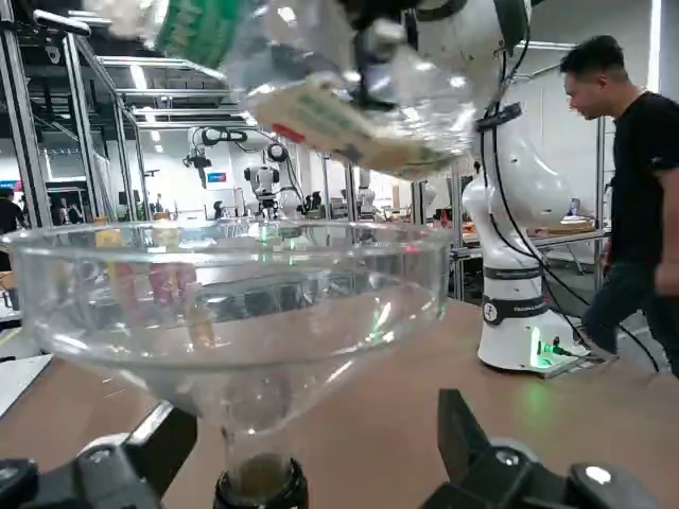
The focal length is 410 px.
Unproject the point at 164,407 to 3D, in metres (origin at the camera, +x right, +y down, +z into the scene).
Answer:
(-0.052, 0.044, 0.121)

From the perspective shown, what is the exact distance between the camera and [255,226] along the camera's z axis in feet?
0.725

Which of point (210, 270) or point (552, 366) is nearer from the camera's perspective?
point (210, 270)

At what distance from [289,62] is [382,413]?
670 millimetres

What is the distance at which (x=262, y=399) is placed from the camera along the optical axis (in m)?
0.109

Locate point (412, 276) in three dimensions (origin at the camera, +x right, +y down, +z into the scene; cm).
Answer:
(2.0, 0.4, 11.4)

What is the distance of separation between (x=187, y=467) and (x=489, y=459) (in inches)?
25.14

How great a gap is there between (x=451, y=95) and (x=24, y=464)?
184 mm

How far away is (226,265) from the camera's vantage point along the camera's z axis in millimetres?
93

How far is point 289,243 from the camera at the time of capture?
216mm

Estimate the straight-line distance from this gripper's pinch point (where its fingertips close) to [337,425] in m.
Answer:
0.580

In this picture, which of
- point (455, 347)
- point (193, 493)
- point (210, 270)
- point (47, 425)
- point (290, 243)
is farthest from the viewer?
point (455, 347)

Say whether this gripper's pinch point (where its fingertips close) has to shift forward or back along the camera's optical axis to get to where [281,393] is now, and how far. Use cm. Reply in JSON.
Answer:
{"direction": "back", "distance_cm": 4.7}

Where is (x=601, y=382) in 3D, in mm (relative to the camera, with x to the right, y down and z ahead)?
(478, 225, 751)

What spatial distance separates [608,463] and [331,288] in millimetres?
625

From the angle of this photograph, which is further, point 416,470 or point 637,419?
point 637,419

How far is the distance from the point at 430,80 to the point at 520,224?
667 millimetres

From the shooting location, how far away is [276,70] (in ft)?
0.494

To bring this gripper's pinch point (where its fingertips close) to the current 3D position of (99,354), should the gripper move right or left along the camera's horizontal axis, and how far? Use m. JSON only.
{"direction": "left", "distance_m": 0.047}

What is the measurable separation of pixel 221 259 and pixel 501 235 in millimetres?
788

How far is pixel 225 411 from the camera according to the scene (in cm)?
11.0

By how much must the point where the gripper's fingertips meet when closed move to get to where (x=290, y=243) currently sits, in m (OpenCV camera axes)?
(-0.018, -0.060, 0.060)

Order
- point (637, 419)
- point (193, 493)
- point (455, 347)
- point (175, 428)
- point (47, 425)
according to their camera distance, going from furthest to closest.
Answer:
point (455, 347) > point (47, 425) > point (637, 419) > point (193, 493) > point (175, 428)

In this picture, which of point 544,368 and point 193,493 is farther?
point 544,368

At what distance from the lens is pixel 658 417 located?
0.634 m

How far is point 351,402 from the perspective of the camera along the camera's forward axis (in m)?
0.767

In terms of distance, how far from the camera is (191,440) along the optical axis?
0.443 ft
